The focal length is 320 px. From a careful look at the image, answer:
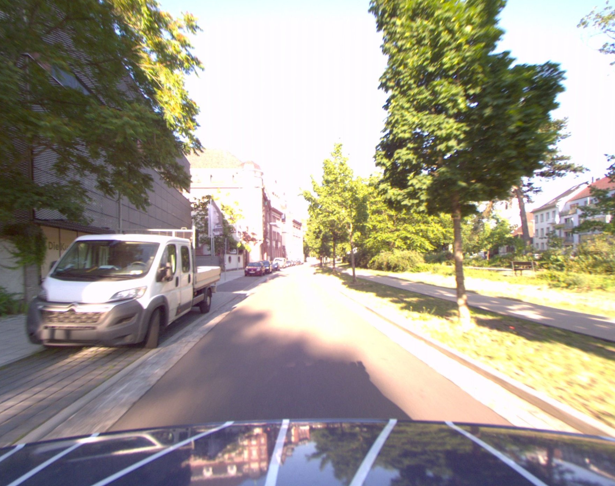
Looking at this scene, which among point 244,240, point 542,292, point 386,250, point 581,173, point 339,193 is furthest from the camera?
point 244,240

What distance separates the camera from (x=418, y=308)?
10316 millimetres

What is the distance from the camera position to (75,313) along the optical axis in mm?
4649

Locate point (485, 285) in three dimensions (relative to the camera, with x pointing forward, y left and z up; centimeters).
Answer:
(1496, -800, -199)

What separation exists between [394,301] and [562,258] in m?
27.0

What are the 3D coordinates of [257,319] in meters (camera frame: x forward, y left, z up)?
(8.90, 1.48, -2.19)

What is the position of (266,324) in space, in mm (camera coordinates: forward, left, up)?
(8112, 1117, -2136)

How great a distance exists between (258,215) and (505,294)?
49.2 meters

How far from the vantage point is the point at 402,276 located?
82.4 feet

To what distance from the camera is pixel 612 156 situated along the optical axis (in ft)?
133

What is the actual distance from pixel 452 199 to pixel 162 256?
18.8 ft

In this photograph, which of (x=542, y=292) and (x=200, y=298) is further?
(x=542, y=292)

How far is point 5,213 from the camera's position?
25.1ft

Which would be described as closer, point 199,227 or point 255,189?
point 199,227

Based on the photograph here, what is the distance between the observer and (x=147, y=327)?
5.24 m

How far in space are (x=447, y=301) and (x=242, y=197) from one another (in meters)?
50.6

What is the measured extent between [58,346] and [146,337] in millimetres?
1222

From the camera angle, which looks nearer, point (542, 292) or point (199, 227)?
point (542, 292)

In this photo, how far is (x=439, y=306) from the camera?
1064 centimetres

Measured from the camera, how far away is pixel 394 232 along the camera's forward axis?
1333 inches

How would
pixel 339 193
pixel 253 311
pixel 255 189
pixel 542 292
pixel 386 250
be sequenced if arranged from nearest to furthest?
pixel 253 311 < pixel 542 292 < pixel 339 193 < pixel 386 250 < pixel 255 189

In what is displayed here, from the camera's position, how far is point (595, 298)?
10.2m

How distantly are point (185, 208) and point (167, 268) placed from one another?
36.5 metres
